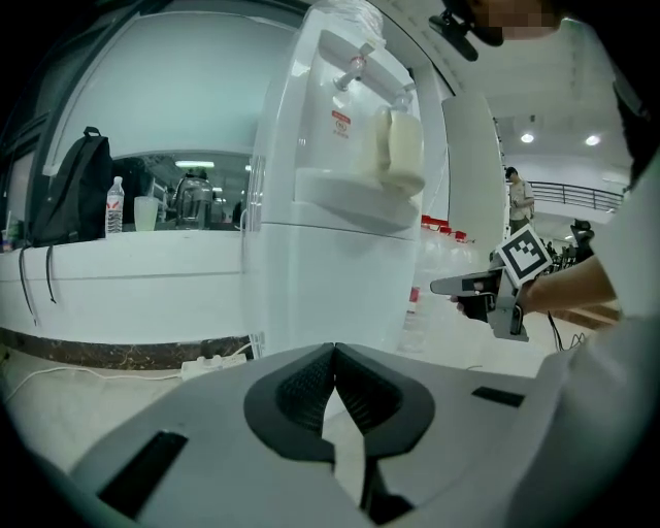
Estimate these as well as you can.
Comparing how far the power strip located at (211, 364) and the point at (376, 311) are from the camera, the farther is the power strip located at (211, 364).
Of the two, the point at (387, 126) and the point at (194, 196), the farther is the point at (194, 196).
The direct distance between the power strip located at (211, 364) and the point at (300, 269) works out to 17 inches.
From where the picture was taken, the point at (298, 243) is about 6 inches away.
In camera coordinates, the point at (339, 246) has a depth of 7 inches.
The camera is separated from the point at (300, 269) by 6 inches.
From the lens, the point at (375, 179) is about 6 inches away.
